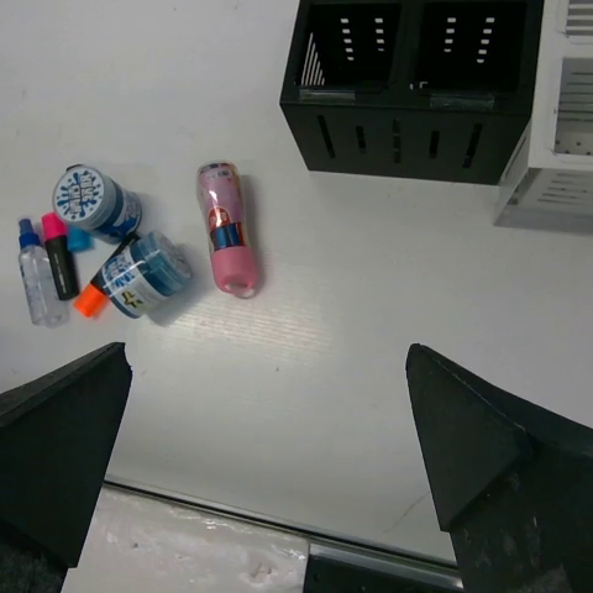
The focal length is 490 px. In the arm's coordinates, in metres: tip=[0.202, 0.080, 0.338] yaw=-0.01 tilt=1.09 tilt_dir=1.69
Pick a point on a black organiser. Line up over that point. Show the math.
Black organiser: at (410, 141)
Spot straight below the gripper: (365, 382)
Gap right in the picture: about 0.053 m
Gap up in the picture: about 0.199 m
Picture right, in the arm's axes = (cos(yaw), sin(yaw)) = (cos(-0.01), sin(-0.01)) = (1.000, -0.010)
Picture up, in the arm's axes = (-sin(yaw), cos(yaw)) = (0.010, 1.000)
Move = gap right * picture right + gap up * picture up = 0.053 * (1.000, -0.010) + 0.199 * (0.010, 1.000) = (0.055, 0.198) m
Target = tip + move = (0.202, 0.080) + (0.055, 0.198) = (0.257, 0.278) m
Length of the move = sqrt(0.055^2 + 0.198^2) = 0.205 m
Already lined up (within 0.02 m)? 0.205 >= 0.02, so no
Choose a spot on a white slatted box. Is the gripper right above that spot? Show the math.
White slatted box: at (583, 185)
Spot straight below the gripper: (365, 382)
Gap right in the picture: about 0.173 m
Gap up in the picture: about 0.138 m
Picture right, in the arm's axes = (cos(yaw), sin(yaw)) = (cos(-0.01), sin(-0.01)) = (1.000, -0.010)
Picture up, in the arm's axes = (-sin(yaw), cos(yaw)) = (0.010, 1.000)
Move = gap right * picture right + gap up * picture up = 0.173 * (1.000, -0.010) + 0.138 * (0.010, 1.000) = (0.174, 0.136) m
Target = tip + move = (0.202, 0.080) + (0.174, 0.136) = (0.376, 0.216) m
Length of the move = sqrt(0.174^2 + 0.136^2) = 0.221 m
Lined up (within 0.02 m)? 0.221 >= 0.02, so no
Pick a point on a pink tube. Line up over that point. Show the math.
Pink tube: at (226, 227)
Spot straight below the gripper: (365, 382)
Gap right in the picture: about -0.128 m
Gap up in the picture: about 0.151 m
Picture right, in the arm's axes = (cos(yaw), sin(yaw)) = (cos(-0.01), sin(-0.01)) = (1.000, -0.010)
Picture up, in the arm's axes = (-sin(yaw), cos(yaw)) = (0.010, 1.000)
Move = gap right * picture right + gap up * picture up = -0.128 * (1.000, -0.010) + 0.151 * (0.010, 1.000) = (-0.126, 0.152) m
Target = tip + move = (0.202, 0.080) + (-0.126, 0.152) = (0.076, 0.232) m
Length of the move = sqrt((-0.126)^2 + 0.152^2) = 0.197 m
Already lined up (within 0.02 m)? 0.197 >= 0.02, so no
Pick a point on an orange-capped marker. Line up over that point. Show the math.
Orange-capped marker: at (92, 298)
Spot straight below the gripper: (365, 382)
Gap right in the picture: about -0.291 m
Gap up in the picture: about 0.091 m
Picture right, in the arm's axes = (cos(yaw), sin(yaw)) = (cos(-0.01), sin(-0.01)) = (1.000, -0.010)
Picture up, in the arm's axes = (-sin(yaw), cos(yaw)) = (0.010, 1.000)
Move = gap right * picture right + gap up * picture up = -0.291 * (1.000, -0.010) + 0.091 * (0.010, 1.000) = (-0.290, 0.094) m
Target = tip + move = (0.202, 0.080) + (-0.290, 0.094) = (-0.088, 0.174) m
Length of the move = sqrt((-0.290)^2 + 0.094^2) = 0.305 m
Already lined up (within 0.02 m)? 0.305 >= 0.02, so no
